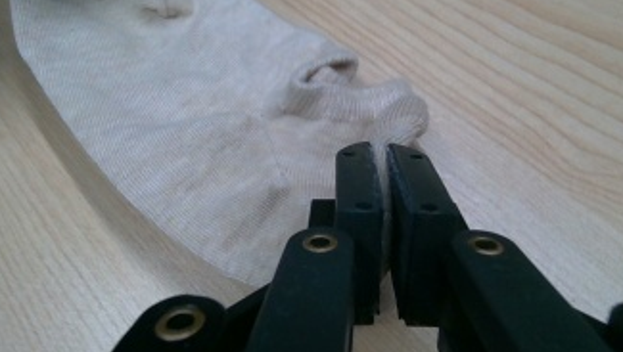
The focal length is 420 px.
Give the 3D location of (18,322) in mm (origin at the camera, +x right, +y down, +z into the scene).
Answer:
(-83, 42, 127)

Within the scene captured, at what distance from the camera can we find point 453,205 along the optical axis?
0.252ft

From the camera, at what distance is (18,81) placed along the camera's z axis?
0.586 feet

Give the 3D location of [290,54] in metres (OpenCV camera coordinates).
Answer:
(-0.007, -0.043, 0.147)

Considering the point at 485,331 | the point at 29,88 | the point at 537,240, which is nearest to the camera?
the point at 485,331

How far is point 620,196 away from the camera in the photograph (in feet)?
0.396

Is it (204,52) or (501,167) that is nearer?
(501,167)

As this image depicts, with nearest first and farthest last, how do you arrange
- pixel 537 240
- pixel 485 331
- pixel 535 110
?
pixel 485 331 → pixel 537 240 → pixel 535 110

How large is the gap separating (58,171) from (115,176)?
0.155ft

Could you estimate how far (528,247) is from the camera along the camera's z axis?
11.7 centimetres

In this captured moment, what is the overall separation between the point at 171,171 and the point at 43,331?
0.191 ft

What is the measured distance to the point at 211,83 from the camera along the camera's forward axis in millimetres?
148

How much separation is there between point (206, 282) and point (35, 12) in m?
0.121

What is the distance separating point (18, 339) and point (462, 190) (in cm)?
13.6

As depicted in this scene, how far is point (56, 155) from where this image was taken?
156 mm

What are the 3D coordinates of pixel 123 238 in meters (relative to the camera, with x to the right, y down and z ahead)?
(-0.058, 0.019, 0.135)

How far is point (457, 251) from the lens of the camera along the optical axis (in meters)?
0.068

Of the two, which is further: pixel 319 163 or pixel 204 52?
pixel 204 52

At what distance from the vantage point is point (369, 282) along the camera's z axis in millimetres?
78

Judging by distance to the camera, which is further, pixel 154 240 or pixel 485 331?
pixel 154 240

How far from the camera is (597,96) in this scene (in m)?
0.140

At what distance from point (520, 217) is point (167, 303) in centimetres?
10.3

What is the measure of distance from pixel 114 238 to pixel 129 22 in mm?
89
